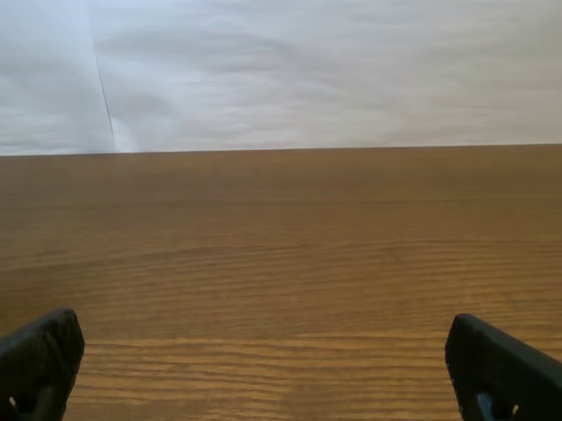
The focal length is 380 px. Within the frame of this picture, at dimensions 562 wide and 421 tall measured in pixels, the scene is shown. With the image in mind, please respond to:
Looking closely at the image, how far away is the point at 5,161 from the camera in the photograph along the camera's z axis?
1.942 ft

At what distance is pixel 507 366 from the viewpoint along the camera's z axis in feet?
0.253

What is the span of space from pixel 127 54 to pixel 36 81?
0.147 meters

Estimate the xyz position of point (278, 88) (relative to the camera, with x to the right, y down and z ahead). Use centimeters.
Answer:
(-0.5, -18.7, 58.9)

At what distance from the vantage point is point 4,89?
0.560 meters

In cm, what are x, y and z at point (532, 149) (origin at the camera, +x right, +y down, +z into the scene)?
(41.7, -10.2, 65.7)

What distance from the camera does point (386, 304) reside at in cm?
34.8

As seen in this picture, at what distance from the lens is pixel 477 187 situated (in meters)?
0.540

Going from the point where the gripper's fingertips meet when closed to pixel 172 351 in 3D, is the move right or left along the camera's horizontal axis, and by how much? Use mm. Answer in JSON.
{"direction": "left", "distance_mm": 81}

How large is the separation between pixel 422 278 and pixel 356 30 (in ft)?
1.206

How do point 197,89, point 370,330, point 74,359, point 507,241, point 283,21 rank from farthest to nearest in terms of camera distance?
1. point 197,89
2. point 283,21
3. point 507,241
4. point 370,330
5. point 74,359

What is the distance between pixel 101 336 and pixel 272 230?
209mm

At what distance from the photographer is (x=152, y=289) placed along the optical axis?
14.03 inches

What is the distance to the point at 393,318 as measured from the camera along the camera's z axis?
333mm

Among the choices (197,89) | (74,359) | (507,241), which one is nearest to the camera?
(74,359)

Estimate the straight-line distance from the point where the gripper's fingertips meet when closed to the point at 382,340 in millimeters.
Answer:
243

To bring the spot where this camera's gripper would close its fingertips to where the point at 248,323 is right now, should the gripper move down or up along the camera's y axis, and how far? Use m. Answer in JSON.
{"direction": "down", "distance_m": 0.065}

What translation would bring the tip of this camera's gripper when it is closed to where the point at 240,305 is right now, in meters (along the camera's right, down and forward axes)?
(-0.032, 0.054, 0.243)

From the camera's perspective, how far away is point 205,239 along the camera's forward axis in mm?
426

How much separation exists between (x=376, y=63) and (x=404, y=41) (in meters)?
0.047

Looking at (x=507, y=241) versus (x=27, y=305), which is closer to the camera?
(x=27, y=305)

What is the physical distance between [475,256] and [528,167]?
0.908 ft

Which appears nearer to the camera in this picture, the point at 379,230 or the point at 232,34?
the point at 379,230

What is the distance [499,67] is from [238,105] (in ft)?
1.314

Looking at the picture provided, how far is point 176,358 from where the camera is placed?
29.3cm

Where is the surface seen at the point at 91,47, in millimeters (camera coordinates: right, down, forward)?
(-272, -235, 538)
